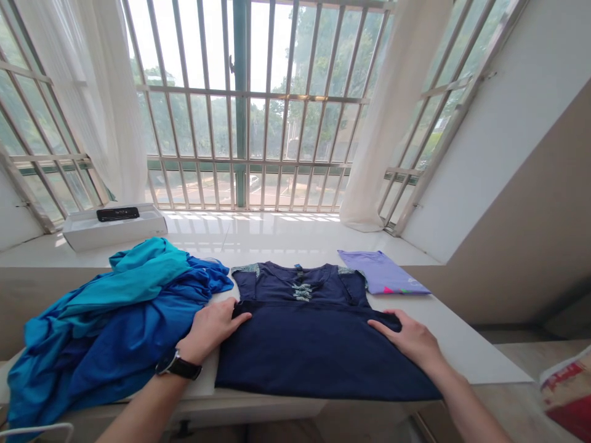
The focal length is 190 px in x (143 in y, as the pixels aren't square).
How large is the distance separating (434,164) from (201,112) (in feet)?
3.79

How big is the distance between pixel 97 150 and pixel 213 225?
85.0cm

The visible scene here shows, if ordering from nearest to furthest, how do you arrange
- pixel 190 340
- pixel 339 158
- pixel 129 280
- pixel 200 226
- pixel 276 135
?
pixel 190 340 → pixel 129 280 → pixel 276 135 → pixel 339 158 → pixel 200 226

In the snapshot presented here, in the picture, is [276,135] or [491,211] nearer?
[491,211]

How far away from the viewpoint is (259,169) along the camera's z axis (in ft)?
3.79

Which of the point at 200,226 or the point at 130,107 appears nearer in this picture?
the point at 130,107

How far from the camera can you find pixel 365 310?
487mm

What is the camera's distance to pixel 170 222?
1300 mm

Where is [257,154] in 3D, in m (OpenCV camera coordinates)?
(-0.230, -0.528, 1.105)

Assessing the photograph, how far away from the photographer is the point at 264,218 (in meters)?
1.34

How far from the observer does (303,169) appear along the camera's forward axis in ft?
3.98

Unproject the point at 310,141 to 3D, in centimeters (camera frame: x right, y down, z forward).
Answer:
(7.7, -60.1, 110.3)

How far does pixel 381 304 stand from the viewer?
51.4 centimetres

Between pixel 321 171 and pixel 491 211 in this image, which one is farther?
pixel 321 171

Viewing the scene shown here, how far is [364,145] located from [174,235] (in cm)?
150.2

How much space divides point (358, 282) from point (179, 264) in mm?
483

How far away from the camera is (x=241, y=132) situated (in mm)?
1039

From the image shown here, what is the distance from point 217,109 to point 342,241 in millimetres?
1220

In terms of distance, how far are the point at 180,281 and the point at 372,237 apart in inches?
41.16

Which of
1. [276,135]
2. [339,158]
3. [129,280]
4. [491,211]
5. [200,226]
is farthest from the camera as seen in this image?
[200,226]

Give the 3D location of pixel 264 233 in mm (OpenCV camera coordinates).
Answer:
(-240, 119, 1439)

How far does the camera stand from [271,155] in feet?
3.65

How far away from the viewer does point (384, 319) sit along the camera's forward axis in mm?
455
